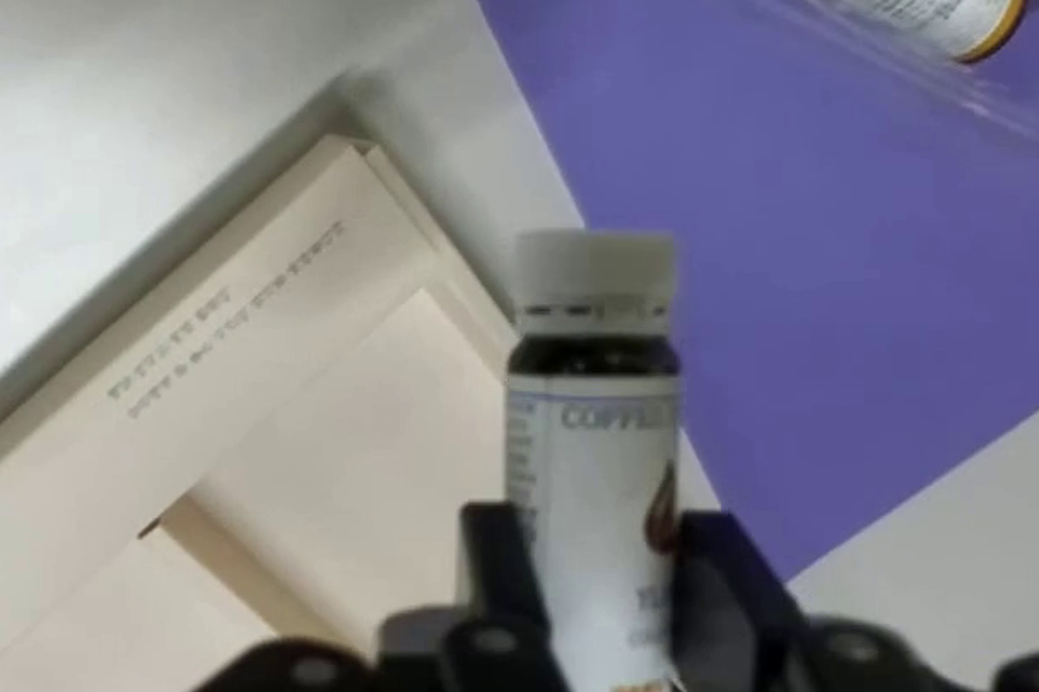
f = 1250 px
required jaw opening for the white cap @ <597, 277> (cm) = 1.3
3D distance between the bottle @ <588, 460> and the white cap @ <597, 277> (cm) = 2.4
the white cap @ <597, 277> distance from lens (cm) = 16.2
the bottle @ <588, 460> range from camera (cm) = 15.9
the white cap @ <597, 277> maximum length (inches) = 0.8
